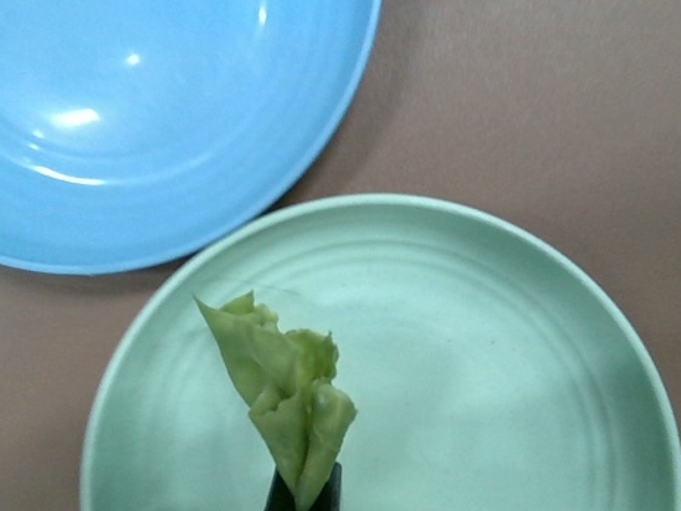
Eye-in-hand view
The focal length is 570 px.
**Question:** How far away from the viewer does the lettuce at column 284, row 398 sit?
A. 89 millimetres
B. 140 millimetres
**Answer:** B. 140 millimetres

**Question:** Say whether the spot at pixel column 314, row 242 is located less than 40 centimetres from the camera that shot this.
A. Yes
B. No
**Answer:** A. Yes

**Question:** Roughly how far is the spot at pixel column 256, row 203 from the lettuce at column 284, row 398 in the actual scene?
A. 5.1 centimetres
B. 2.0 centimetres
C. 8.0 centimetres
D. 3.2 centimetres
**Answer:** C. 8.0 centimetres

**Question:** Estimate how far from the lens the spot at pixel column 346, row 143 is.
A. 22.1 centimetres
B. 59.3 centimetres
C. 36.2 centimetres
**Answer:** A. 22.1 centimetres

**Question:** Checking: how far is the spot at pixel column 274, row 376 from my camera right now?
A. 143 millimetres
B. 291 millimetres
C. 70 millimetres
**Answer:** A. 143 millimetres

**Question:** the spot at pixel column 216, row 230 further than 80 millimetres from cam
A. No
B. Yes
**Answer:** B. Yes

